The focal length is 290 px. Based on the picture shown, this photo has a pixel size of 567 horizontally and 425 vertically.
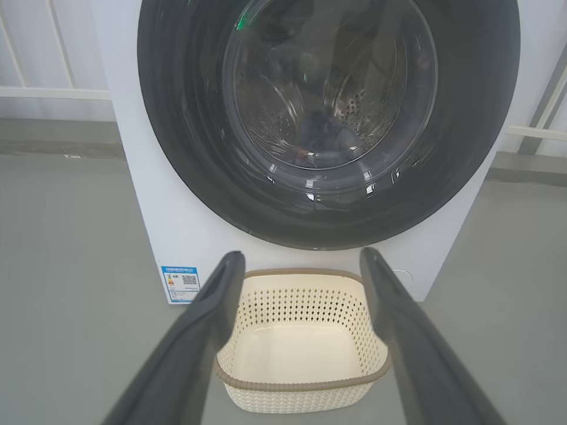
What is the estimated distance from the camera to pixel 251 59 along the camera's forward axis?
15.47 inches

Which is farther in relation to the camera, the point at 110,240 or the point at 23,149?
the point at 23,149

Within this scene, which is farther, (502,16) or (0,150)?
(0,150)

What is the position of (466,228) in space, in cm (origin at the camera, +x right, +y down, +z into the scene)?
(62.3, 5.5, 92.9)

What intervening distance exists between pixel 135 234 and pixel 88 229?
0.137 m

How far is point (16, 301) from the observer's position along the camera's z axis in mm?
629

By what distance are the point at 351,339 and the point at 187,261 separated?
1.171 ft

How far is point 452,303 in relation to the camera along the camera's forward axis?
2.182ft

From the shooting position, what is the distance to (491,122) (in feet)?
1.152

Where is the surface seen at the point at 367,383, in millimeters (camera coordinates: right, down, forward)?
(117, 240, 397)

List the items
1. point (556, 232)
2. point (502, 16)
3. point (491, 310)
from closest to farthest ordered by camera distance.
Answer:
point (502, 16), point (491, 310), point (556, 232)

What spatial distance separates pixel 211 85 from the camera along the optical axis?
39.0cm

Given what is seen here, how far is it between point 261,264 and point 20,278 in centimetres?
55.8

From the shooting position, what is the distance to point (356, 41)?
37.3 centimetres

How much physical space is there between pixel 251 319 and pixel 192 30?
504mm

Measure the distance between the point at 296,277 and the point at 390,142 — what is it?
1.016 ft

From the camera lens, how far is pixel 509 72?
317 millimetres

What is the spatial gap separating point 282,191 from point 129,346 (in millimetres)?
416

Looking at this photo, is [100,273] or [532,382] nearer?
[532,382]

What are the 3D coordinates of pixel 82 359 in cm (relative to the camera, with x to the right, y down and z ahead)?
(-35.6, 26.3, 53.8)

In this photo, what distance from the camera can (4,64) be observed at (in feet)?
2.961

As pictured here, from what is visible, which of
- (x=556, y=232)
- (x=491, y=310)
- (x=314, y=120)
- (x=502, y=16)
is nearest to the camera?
(x=502, y=16)

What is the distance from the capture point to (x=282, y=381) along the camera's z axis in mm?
521
